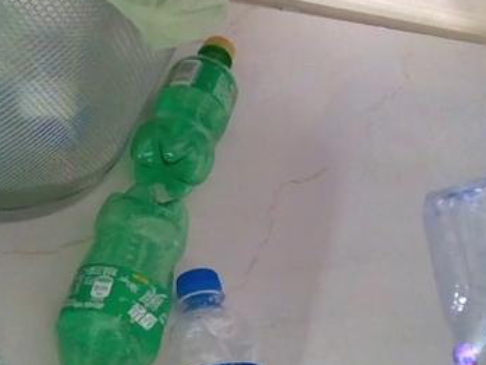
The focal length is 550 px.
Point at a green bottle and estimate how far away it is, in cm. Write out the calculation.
Pixel: (113, 316)
Opposite edges: (65, 301), (162, 333)
Size in pixels = √((162 − 65)² + (333 − 301)²) = 102 px
Real size ≈ 5.9 cm
Depth = focal length × real size / size in pixels = 550 × 5.9 / 102 = 31.8 cm
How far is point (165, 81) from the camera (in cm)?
43.6
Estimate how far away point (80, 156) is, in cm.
33.7
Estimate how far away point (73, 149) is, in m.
0.325
